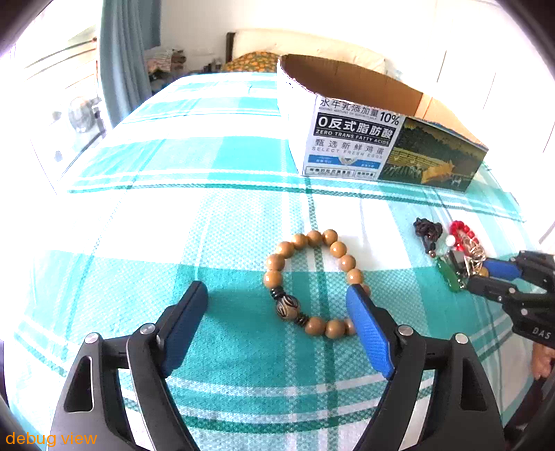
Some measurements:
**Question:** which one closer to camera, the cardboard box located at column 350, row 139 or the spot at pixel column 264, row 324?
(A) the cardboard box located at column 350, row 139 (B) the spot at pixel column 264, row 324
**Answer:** B

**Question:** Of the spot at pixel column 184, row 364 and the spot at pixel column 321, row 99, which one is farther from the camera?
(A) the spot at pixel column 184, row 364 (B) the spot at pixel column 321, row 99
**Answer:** B

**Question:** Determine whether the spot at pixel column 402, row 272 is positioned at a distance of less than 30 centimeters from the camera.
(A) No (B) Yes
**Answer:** B

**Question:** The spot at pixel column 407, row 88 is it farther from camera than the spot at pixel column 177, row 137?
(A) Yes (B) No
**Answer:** A

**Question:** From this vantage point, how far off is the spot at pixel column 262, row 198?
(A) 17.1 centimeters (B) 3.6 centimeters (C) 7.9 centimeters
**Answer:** A

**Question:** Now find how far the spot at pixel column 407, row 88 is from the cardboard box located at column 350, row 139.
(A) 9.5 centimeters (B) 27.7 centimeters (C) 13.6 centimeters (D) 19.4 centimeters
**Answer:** B

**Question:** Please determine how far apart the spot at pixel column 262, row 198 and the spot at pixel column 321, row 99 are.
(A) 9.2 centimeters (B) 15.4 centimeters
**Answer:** A

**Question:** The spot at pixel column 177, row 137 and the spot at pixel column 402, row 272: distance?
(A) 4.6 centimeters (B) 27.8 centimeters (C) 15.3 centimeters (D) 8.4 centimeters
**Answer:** B

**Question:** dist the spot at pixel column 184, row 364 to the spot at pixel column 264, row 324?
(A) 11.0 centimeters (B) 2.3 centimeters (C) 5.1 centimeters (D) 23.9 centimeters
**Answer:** C

